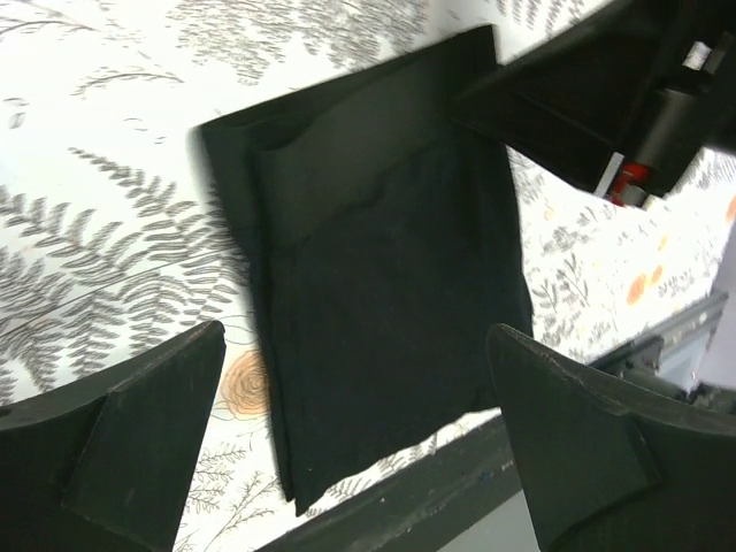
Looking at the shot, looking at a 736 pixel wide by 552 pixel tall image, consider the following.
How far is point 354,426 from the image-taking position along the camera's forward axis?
0.867 feet

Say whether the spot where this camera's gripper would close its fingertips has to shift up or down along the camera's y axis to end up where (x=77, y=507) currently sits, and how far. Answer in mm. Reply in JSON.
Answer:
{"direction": "down", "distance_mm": 20}

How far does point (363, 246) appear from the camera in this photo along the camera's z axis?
22.6 centimetres

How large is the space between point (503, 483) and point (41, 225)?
42.3cm

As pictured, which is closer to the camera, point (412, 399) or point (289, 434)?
point (289, 434)

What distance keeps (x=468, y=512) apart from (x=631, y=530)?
37.4cm

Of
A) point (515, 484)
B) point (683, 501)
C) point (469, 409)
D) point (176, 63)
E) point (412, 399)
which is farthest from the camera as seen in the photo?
point (515, 484)

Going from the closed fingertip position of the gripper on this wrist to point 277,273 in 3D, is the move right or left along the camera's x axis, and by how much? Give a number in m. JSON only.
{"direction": "left", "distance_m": 0.036}

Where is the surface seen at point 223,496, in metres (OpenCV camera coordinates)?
(-0.071, 0.113, 0.235)

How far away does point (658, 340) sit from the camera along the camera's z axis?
0.533 metres

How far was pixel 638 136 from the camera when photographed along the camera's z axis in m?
0.164

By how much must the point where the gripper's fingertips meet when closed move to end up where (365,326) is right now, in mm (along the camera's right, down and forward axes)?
(5, 7, 93)

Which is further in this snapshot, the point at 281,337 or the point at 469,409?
the point at 469,409

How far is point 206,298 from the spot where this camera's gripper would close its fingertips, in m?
0.079

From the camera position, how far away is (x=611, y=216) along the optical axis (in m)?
0.376

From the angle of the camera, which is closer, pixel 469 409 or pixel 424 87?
pixel 424 87

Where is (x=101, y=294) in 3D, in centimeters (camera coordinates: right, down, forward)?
(-9.7, 0.6, 17.0)

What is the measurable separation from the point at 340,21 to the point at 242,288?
0.122 metres

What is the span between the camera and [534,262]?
331 mm

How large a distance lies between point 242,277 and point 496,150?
0.503 feet

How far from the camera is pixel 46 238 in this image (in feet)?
0.503

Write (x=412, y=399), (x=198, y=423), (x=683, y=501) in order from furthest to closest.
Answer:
(x=412, y=399) → (x=198, y=423) → (x=683, y=501)

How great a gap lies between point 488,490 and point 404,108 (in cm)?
35.2

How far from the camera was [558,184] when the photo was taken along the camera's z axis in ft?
1.043

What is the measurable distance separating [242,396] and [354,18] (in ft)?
0.590

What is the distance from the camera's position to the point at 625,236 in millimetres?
402

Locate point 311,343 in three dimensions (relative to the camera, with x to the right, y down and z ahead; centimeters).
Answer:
(-2.4, 3.2, 23.0)
